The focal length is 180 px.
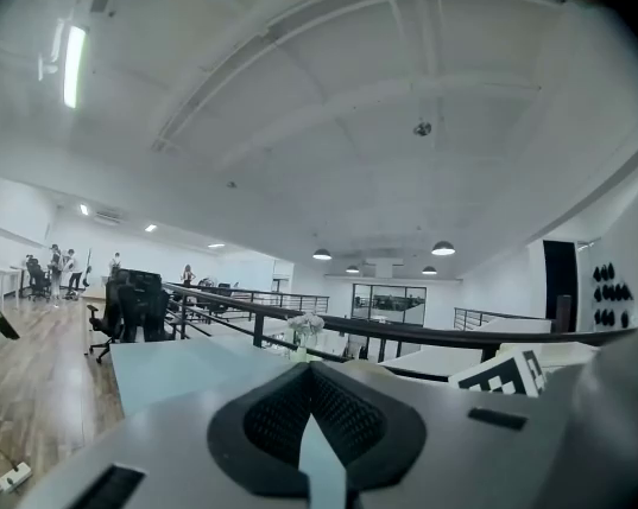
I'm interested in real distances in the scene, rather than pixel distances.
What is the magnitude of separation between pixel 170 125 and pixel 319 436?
3829 millimetres

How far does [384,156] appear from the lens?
2906 mm

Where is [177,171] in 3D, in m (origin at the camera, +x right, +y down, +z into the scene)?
(-2.747, -1.720, 2.820)

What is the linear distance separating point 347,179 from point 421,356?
11.219 ft

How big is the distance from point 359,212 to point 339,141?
230.8 centimetres

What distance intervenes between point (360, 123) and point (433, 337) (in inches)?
111.34

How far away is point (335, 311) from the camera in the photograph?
668.8 centimetres

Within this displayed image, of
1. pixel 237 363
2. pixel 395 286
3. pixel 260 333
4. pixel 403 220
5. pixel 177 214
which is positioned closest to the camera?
pixel 237 363

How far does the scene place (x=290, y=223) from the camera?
215.98 inches

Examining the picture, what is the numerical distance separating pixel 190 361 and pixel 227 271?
19.664 ft

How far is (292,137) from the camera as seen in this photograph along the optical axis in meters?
2.670

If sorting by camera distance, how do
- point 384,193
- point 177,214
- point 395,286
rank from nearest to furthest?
point 177,214, point 384,193, point 395,286

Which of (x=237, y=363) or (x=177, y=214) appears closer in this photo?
(x=237, y=363)

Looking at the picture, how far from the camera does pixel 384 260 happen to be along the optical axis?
257.03 inches

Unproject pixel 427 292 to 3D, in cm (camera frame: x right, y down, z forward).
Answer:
(419.1, 140.0, 633.6)

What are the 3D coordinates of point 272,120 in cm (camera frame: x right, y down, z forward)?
(-65.8, -204.0, 234.3)

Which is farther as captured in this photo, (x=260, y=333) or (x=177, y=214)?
(x=177, y=214)

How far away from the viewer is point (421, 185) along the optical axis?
3426 millimetres

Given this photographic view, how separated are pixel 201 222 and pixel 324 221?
3373 mm

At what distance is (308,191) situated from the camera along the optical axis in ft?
13.534

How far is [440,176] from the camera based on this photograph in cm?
305.2

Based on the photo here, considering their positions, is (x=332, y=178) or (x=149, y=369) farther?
(x=332, y=178)

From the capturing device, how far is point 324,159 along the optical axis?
124.22 inches
